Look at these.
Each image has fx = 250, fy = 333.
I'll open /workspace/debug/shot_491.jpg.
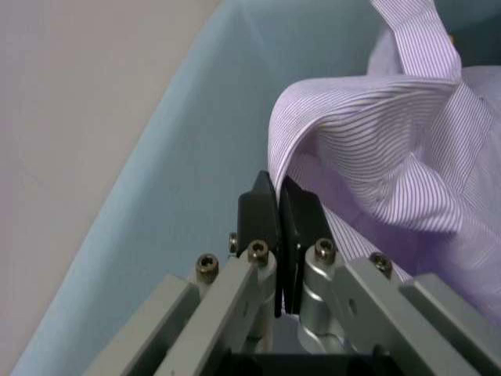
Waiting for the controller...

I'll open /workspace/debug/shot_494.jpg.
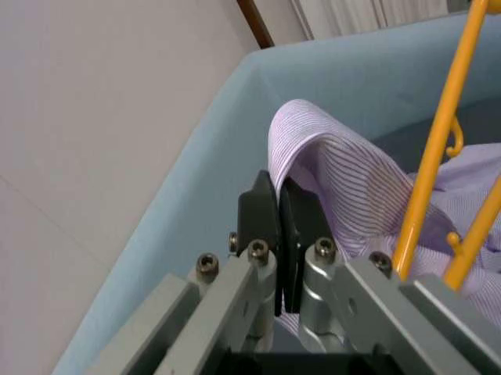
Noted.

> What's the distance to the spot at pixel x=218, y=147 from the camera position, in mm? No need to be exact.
659 mm
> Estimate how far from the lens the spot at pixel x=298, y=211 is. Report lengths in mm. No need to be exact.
111 mm
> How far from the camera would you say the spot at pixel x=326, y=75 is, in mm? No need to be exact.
717 mm
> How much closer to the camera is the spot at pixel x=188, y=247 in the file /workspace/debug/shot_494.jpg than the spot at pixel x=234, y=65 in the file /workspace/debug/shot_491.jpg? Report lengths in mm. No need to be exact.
127 mm
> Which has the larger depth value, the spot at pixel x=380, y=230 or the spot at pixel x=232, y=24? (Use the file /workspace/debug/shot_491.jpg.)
the spot at pixel x=232, y=24
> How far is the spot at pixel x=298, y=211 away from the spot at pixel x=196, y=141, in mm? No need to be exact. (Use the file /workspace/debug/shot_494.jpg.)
572 mm
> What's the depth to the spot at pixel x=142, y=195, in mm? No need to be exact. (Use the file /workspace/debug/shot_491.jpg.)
509 mm
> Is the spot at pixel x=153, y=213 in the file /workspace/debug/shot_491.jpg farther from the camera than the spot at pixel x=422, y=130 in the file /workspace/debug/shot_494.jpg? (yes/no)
no
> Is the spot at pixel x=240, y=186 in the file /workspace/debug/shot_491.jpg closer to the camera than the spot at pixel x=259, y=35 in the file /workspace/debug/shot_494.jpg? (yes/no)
yes
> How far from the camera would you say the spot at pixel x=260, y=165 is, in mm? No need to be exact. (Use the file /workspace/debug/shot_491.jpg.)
736 mm
